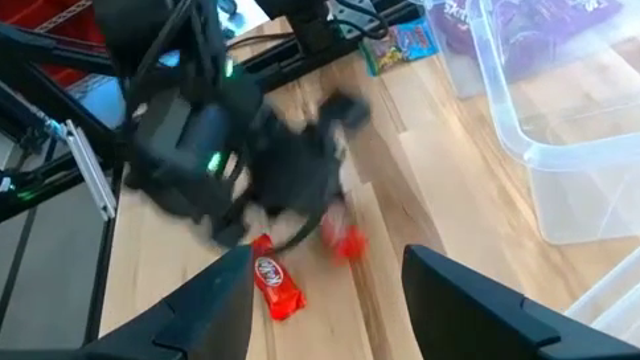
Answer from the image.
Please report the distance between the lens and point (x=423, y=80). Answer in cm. 52.6cm
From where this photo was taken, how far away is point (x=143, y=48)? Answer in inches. 10.7in
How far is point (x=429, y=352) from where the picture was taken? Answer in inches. 3.6in
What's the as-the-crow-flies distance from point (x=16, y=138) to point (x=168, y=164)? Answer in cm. 321.9cm
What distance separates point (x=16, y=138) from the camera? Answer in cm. 278.4cm
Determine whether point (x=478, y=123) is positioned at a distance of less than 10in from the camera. No
